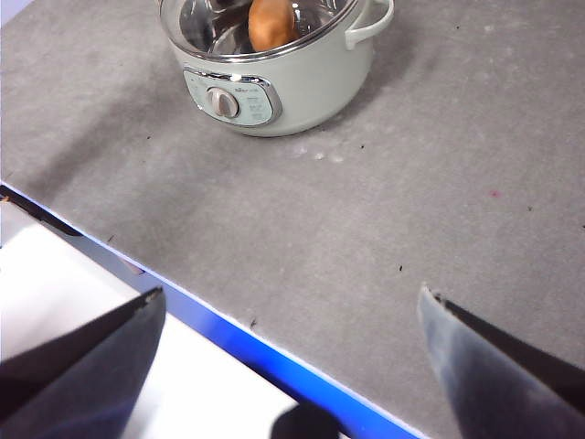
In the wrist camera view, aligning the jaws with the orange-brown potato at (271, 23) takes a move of 3 cm left and 11 cm up.
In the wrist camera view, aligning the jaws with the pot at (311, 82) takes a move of 1 cm right and 5 cm up.
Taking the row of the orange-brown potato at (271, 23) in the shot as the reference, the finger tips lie below it.
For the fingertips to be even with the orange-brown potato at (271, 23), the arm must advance 43 cm.
